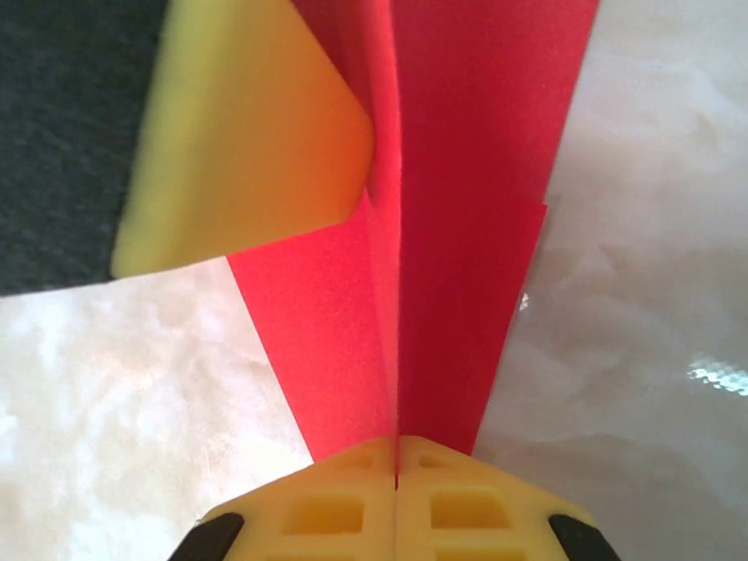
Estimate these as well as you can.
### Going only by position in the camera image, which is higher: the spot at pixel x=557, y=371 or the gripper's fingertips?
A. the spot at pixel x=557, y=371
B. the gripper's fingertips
A. the spot at pixel x=557, y=371

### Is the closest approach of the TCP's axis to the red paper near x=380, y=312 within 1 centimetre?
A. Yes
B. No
B. No

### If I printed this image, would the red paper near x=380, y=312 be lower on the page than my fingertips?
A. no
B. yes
A. no

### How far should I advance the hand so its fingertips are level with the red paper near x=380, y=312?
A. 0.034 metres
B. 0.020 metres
B. 0.020 metres

